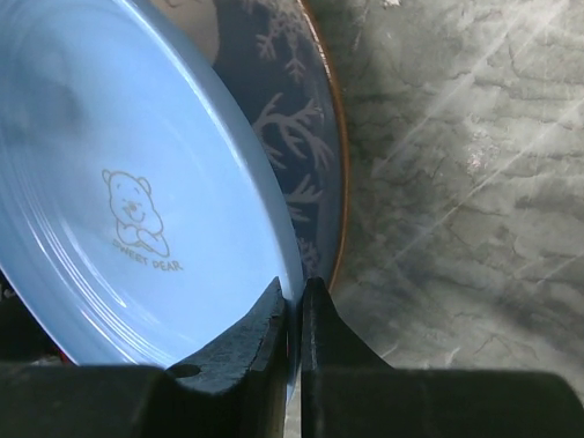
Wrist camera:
In this image, the depth of the point at [51, 147] is roughly 8.1 in.
Looking at the point at [467, 163] and the point at [124, 184], the camera sits closer to the point at [467, 163].
The distance between the lens and the point at [191, 12] is 7.4 in.
